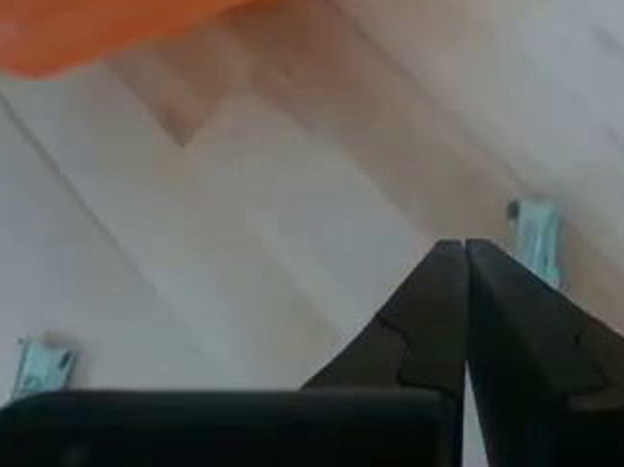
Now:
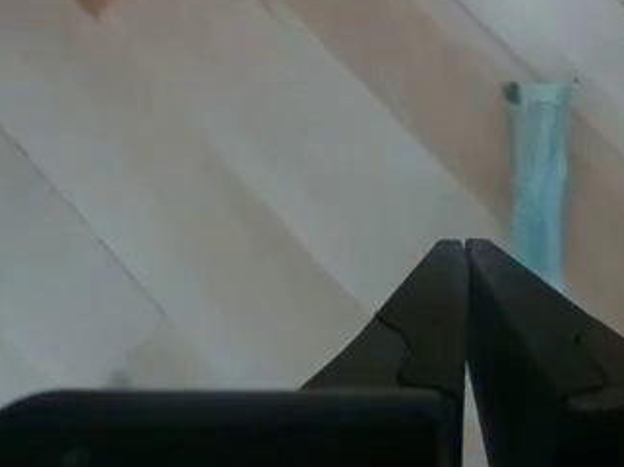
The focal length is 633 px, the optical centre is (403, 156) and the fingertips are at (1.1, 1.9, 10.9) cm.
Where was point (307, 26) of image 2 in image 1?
[347, 155]
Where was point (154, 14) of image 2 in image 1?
[227, 145]
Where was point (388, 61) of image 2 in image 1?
[412, 183]
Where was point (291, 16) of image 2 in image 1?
[336, 147]
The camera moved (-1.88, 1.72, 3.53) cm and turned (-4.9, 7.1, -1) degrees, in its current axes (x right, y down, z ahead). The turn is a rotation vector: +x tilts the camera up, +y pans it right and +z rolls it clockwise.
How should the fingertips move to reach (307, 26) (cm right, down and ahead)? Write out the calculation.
Same point in image 1: (347, 155)
Lens distortion: small
Corrected for the turn = (347, 155) rotated by (4.9, -7.1, 1) degrees = (267, 98)
Parallax in y = 98 − 26 = 72 px
Pixels from centre = 98 − 156 = -58 px
Depth = (focal length × move down − pixels from centre × move ahead) / parallax = (633 × 1.72 − (-58) × 3.53) / 72 = (1088.76 − (-204.74)) / 72 = 1293.5 / 72 = 18.0 cm
Right of the camera = (x − centre x) × depth / focal length = (307 − 403) × 18.0 / 633 = -2.7 cm
Down from the camera = (y − centre y) × depth / focal length = (26 − 156) × 18.0 / 633 = -3.7 cm
Offset = (right, down, depth) − fingertips = (-2.7, -3.7, 18.0) − (1.1, 1.9, 10.9) = (-3.8, -5.6, 7.1) cm
If I closed now, would that point be between the fingertips? no
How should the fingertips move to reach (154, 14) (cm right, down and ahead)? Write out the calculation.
Same point in image 1: (227, 145)
Lens distortion: small
Corrected for the turn = (227, 145) rotated by (4.9, -7.1, 1) degrees = (138, 85)
Parallax in y = 85 − 14 = 71 px
Pixels from centre = 85 − 156 = -71 px
Depth = (focal length × move down − pixels from centre × move ahead) / parallax = (633 × 1.72 − (-71) × 3.53) / 71 = (1088.76 − (-250.63)) / 71 = 1339.39 / 71 = 18.9 cm
Right of the camera = (x − centre x) × depth / focal length = (154 − 403) × 18.9 / 633 = -7.4 cm
Down from the camera = (y − centre y) × depth / focal length = (14 − 156) × 18.9 / 633 = -4.2 cm
Offset = (right, down, depth) − fingertips = (-7.4, -4.2, 18.9) − (1.1, 1.9, 10.9) = (-8.5, -6.1, 8.0) cm
If I closed now, would that point be between the fingertips? no
